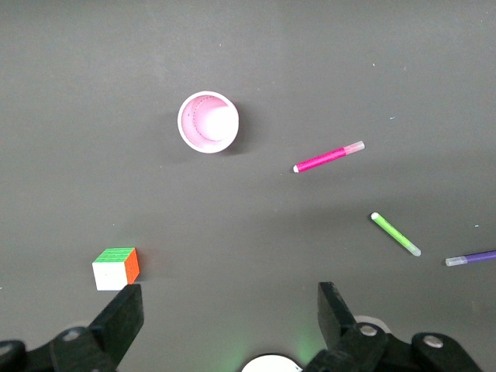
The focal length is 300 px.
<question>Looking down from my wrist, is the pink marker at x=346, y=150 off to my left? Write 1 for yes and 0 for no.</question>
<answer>0</answer>
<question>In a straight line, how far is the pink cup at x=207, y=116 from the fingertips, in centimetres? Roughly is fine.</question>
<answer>Estimated at 42 centimetres.</answer>
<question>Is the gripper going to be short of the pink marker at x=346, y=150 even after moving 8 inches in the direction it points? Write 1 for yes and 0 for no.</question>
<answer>1</answer>
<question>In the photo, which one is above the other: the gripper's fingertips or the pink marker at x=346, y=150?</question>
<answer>In the photo, the pink marker at x=346, y=150 is above the gripper's fingertips.</answer>
